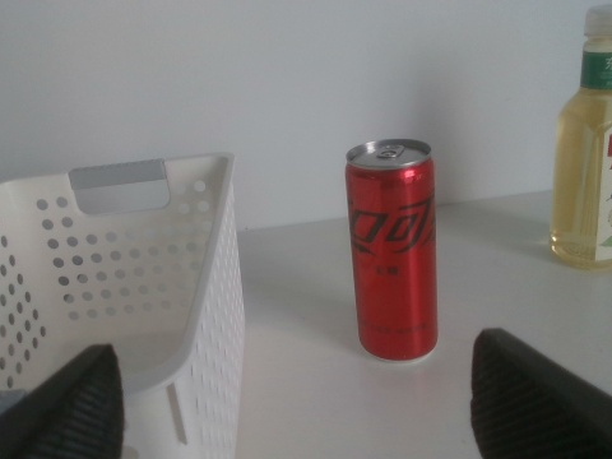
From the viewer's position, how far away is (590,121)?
1.523 ft

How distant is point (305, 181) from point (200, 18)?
0.205 metres

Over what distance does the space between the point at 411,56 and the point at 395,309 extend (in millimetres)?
321

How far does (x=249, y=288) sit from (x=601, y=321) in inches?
11.67

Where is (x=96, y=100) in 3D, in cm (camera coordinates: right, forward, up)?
(-21.4, 58.5, 13.2)

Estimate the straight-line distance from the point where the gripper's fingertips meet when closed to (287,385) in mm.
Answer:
305

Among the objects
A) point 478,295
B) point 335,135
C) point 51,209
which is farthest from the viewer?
point 335,135

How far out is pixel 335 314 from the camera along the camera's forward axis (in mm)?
494

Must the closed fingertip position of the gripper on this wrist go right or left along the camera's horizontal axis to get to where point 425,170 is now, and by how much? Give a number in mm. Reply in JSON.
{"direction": "right", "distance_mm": 72}

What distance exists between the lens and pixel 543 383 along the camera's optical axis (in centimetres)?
9.4

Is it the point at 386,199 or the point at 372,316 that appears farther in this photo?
the point at 372,316

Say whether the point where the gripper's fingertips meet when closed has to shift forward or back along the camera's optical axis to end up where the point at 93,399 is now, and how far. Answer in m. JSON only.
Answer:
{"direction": "back", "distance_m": 0.019}

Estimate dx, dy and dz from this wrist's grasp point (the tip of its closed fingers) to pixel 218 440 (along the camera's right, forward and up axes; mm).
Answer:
(-43, 169, -74)

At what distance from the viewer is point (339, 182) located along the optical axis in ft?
2.176

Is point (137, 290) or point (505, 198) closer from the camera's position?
point (137, 290)

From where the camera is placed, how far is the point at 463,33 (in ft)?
1.964

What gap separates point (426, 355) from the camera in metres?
0.428

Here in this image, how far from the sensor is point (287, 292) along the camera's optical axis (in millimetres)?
538

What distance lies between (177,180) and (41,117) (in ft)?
0.821

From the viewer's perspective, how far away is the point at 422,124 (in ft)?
2.092

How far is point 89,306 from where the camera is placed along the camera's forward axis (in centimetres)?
46.9

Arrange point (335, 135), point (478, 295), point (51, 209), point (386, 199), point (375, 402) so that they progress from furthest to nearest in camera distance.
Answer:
point (335, 135) > point (478, 295) > point (51, 209) > point (375, 402) > point (386, 199)

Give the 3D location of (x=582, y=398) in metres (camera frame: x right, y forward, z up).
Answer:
(0.041, 0.089, -0.025)

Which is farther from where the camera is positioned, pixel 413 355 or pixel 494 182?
pixel 494 182

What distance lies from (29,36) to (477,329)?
48.7 centimetres

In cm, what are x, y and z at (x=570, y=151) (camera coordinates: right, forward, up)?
(21.7, 48.6, 6.4)

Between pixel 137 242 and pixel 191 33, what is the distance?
0.796 ft
